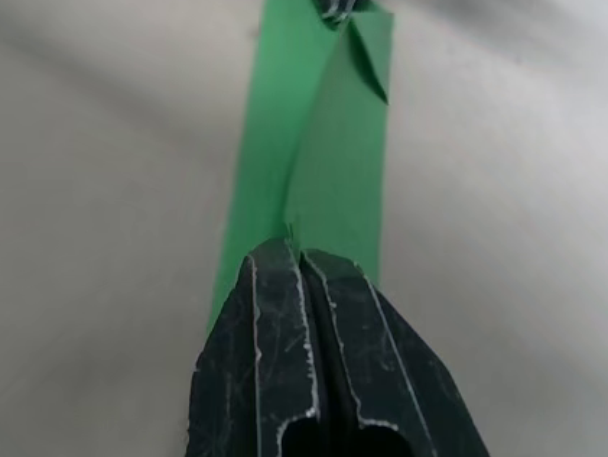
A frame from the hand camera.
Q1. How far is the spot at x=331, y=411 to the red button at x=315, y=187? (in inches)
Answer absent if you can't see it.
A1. absent

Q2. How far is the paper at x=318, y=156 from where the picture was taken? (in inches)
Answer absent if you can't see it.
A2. ~4.9 in

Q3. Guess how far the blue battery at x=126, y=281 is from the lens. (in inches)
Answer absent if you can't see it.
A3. absent

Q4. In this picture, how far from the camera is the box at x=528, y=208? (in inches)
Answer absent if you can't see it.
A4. absent

